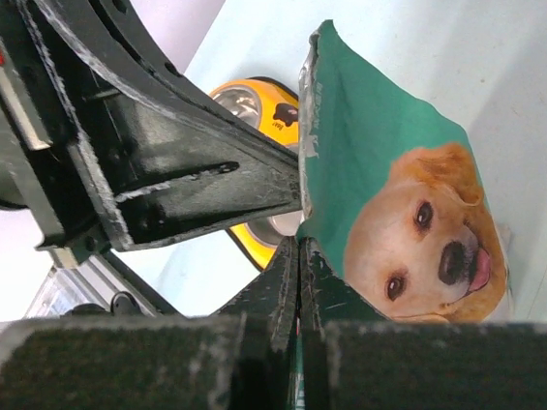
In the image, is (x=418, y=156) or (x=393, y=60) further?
(x=393, y=60)

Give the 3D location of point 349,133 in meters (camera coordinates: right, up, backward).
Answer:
(0.030, 0.028, -0.163)

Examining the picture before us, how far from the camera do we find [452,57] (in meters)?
0.512

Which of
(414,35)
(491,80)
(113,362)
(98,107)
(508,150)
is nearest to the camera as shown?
(113,362)

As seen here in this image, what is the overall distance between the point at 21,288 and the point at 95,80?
802 millimetres

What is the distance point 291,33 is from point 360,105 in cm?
56.7

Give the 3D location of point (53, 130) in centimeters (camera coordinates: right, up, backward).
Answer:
(-7.6, 2.6, -14.9)

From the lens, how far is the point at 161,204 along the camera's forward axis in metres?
0.178

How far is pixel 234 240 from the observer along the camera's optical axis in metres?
0.607

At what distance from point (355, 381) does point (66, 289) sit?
0.858m

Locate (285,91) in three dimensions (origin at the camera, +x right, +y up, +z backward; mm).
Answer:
(18, 173, -628)

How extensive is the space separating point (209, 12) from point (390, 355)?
0.916 metres

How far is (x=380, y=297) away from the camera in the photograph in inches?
6.46

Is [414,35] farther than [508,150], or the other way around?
[414,35]

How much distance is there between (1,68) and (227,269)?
486mm

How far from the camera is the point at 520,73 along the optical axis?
0.460 meters

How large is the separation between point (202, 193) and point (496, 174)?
0.387 meters

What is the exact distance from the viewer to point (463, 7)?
0.524 metres

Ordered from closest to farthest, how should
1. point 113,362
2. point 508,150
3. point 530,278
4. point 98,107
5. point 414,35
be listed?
point 113,362 < point 98,107 < point 530,278 < point 508,150 < point 414,35

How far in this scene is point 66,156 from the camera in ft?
0.535

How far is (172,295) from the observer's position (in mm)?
646

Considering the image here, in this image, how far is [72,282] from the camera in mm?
783

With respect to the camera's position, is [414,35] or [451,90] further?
[414,35]
